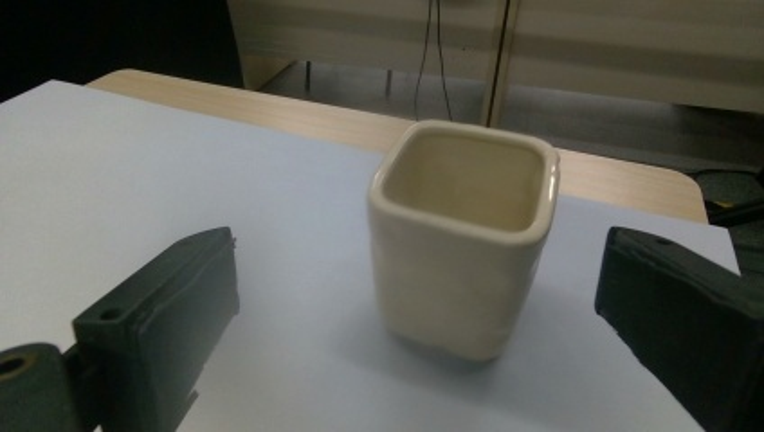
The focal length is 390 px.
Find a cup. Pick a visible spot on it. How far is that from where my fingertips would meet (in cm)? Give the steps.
Where the fingertips would meet: pixel (412, 238), depth: about 11.2 cm
Cup: pixel (462, 191), depth: about 22.9 cm
Forward = object depth - fingertip depth = 22.9 - 11.2 = 11.7 cm
Right of the fingertips: about 3.8 cm
Down from the fingertips: about -2.0 cm
Total distance = sqrt(forward^2 + right^2 + down^2) = sqrt(11.7^2 + 3.8^2 + (-2.0)^2) = 12.5 cm
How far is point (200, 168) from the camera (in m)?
0.379
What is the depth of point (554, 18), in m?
1.224
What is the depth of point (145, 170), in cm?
38.0
